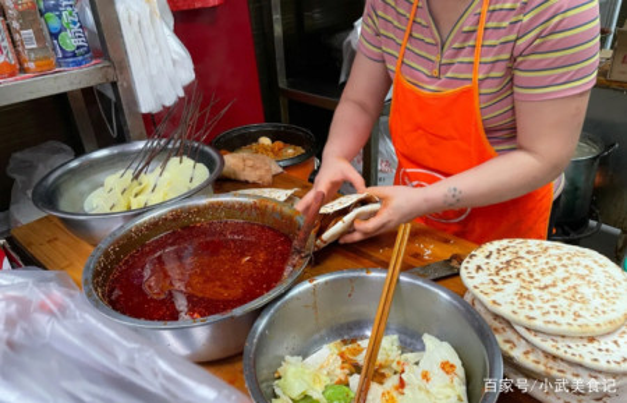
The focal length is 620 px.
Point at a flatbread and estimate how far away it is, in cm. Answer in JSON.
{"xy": [269, 193], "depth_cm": 113.4}
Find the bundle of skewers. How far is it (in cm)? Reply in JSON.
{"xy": [162, 161], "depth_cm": 120.7}
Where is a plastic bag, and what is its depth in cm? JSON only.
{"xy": [31, 176], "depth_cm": 139.7}
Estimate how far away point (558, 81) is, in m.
0.906
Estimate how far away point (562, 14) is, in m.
0.884
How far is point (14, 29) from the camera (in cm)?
109.6
